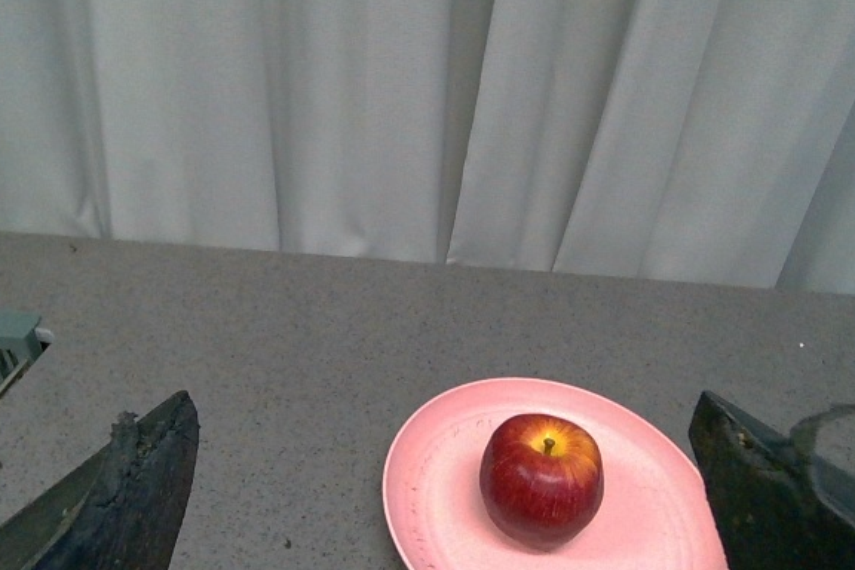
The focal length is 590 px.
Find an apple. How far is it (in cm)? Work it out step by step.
Pixel: (541, 465)
Edge pixels: (512, 536), (569, 422)
Size in pixels = √((569 - 512)² + (536 - 422)²) = 127 px
Real size ≈ 8.0 cm
Depth = focal length × real size / size in pixels = 590 × 8.0 / 127 = 37.2 cm
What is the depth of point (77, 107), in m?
0.655
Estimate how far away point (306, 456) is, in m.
0.453
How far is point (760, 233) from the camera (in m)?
0.664
